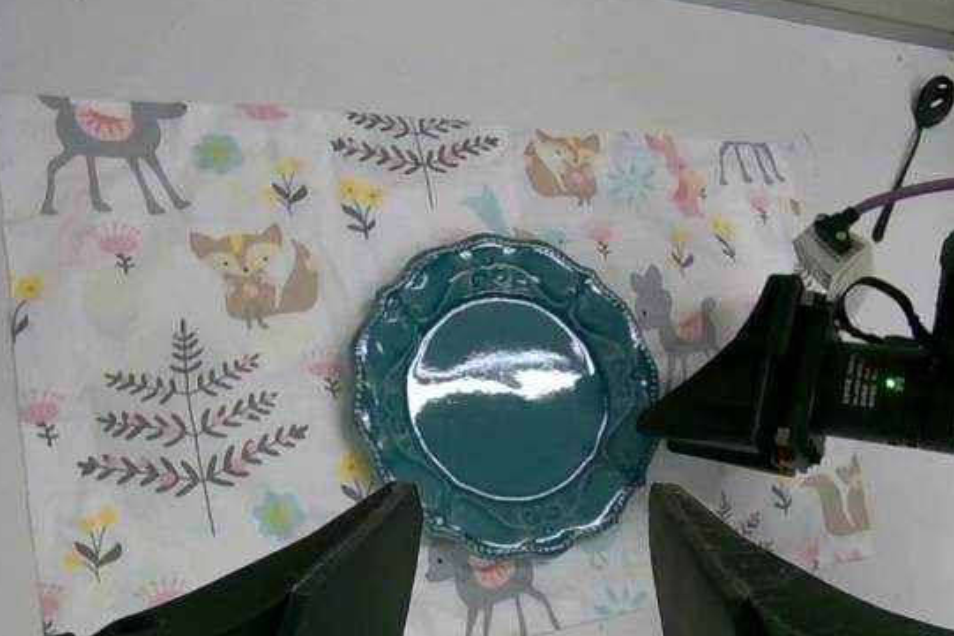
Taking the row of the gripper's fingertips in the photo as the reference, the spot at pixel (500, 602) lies below it.
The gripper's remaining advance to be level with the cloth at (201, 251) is 9 inches.
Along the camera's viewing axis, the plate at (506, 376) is 18 inches out.
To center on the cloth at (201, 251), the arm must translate left.
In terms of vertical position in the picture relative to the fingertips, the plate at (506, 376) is further up.
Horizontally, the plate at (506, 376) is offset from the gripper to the left.
